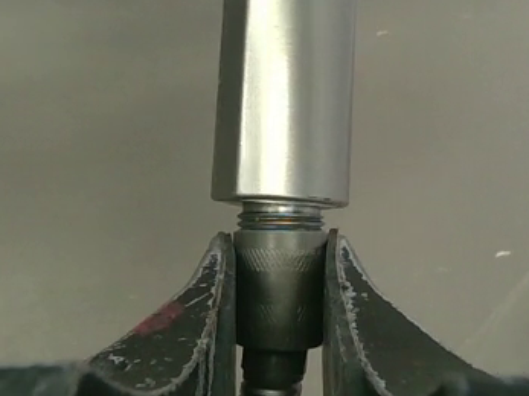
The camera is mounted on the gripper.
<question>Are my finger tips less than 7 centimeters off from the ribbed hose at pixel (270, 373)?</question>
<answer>Yes</answer>
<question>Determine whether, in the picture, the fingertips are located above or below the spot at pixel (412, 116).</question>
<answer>Below</answer>
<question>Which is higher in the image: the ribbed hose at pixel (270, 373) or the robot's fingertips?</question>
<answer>The robot's fingertips</answer>
